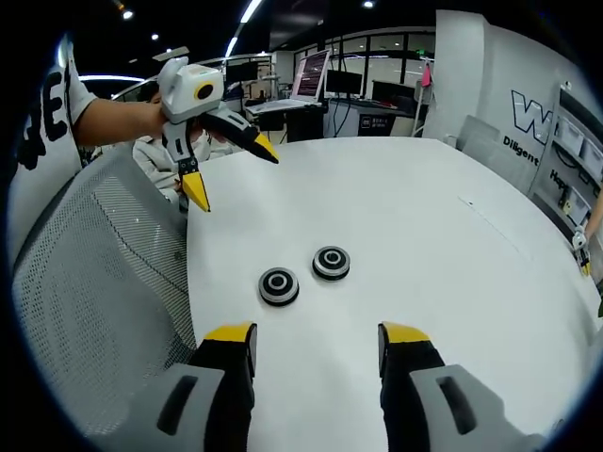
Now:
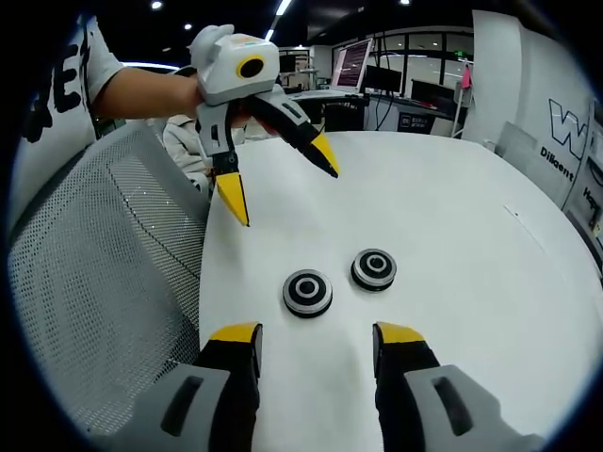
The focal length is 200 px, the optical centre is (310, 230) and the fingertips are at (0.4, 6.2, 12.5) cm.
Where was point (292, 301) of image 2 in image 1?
[267, 293]
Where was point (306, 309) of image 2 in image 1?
[278, 298]
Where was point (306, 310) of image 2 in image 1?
[279, 299]
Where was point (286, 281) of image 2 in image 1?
[261, 277]
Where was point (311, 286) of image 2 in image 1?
[280, 280]
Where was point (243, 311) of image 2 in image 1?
[226, 304]
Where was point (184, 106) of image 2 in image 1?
[150, 128]
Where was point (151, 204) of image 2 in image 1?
[136, 224]
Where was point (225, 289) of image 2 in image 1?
[209, 290]
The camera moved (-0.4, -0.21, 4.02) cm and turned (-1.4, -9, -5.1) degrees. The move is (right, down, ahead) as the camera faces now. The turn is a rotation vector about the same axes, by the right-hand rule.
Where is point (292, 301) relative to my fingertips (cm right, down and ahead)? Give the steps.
Match in image 1: (267, 293)
Lens distortion: small
Without the rotation = (267, 293) rotated by (1.4, 9, 5.1) degrees = (294, 284)
Parallax in y = 284 − 301 = -17 px
Pixels from centre = 284 − 230 = 54 px
Depth = (focal length × move down − pixels from centre × move ahead) ÷ parallax = (200 × (-0.21) − 54 × 4.02) ÷ (-17) = (-42 − 217.08) ÷ (-17) = -259.08 ÷ (-17) = 15.2 cm
Right of the camera ≈ -1.4 cm
Down from the camera ≈ 5.7 cm
From the fingertips = (right, down, depth) − fingertips = (-1.4, 5.7, 15.2) − (0.4, 6.2, 12.5) = (-1.8, -0.5, 2.7) cm
If I closed now, would that point be between the fingertips? no
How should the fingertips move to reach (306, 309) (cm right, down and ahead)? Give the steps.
Match in image 1: (278, 298)
Lens distortion: small
Without the rotation = (278, 298) rotated by (1.4, 9, 5.1) degrees = (304, 290)
Parallax in y = 290 − 309 = -19 px
Pixels from centre = 290 − 230 = 60 px
Depth = (focal length × move down − pixels from centre × move ahead) ÷ parallax = (200 × (-0.21) − 60 × 4.02) ÷ (-19) = (-42 − 241.2) ÷ (-19) = -283.2 ÷ (-19) = 14.9 cm
Right of the camera ≈ -0.3 cm
Down from the camera ≈ 6.2 cm
From the fingertips = (right, down, depth) − fingertips = (-0.3, 6.2, 14.9) − (0.4, 6.2, 12.5) = (-0.7, 0.0, 2.4) cm
If I closed now, would that point be between the fingertips? no
